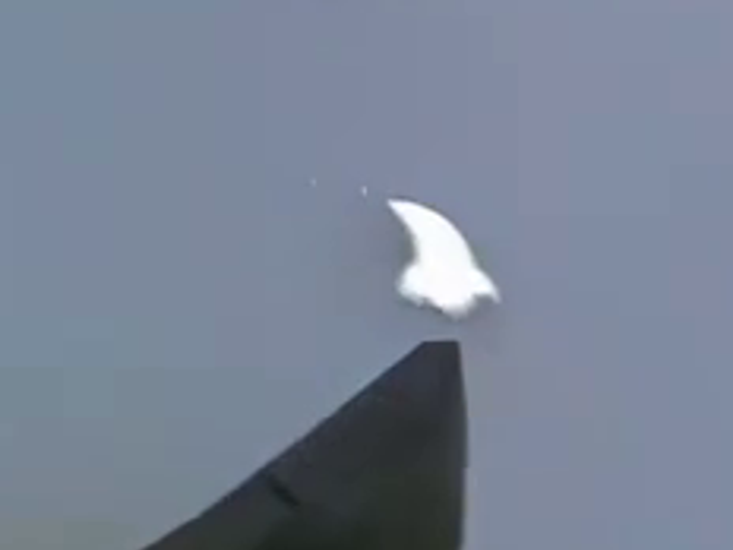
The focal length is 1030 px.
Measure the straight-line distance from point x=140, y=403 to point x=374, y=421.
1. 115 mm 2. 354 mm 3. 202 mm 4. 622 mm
3.
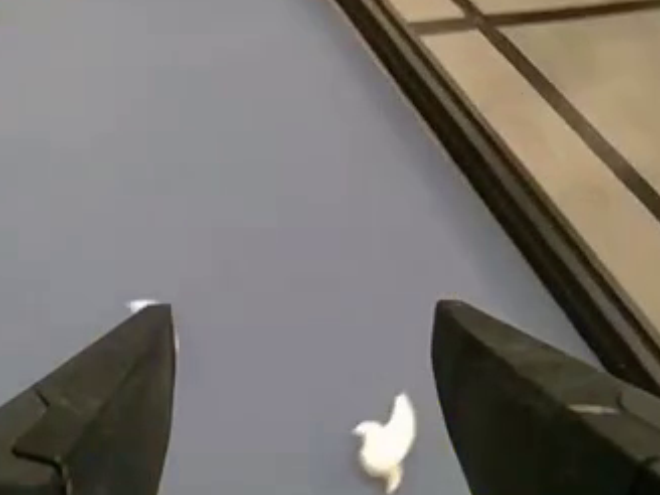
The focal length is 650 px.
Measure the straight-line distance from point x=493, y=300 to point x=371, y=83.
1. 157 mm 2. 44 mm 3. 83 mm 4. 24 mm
1.
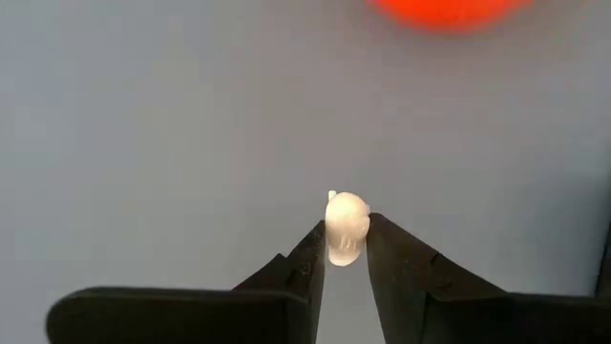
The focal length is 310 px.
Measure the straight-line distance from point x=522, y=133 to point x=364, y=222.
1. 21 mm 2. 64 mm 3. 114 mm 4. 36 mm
3.
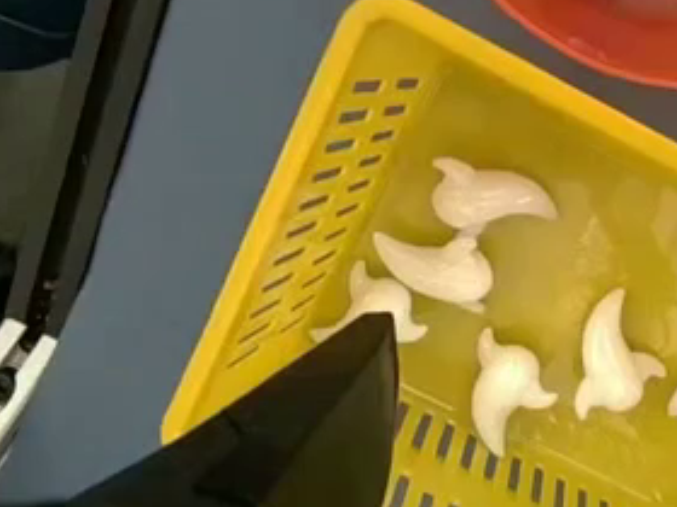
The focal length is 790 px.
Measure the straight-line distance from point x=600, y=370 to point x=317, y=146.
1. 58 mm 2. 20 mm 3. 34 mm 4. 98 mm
4.
